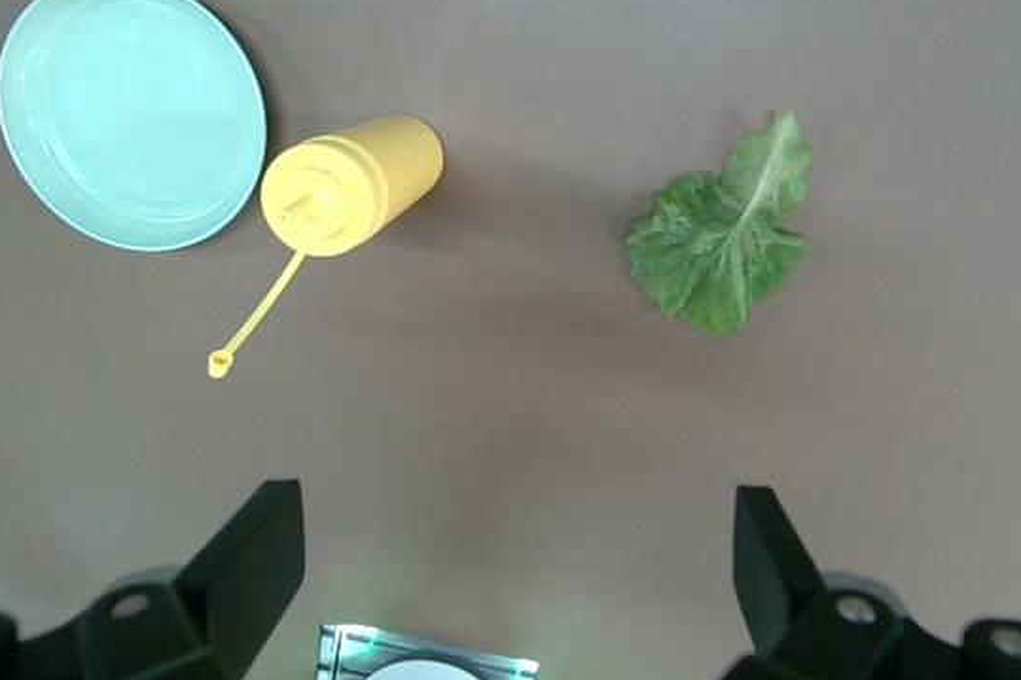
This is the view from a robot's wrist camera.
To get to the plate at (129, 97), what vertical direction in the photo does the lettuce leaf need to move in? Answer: Up
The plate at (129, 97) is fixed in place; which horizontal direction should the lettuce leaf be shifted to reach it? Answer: Left
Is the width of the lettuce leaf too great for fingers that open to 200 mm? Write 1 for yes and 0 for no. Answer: 0
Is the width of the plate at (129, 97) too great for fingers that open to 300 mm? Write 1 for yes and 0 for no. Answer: 0
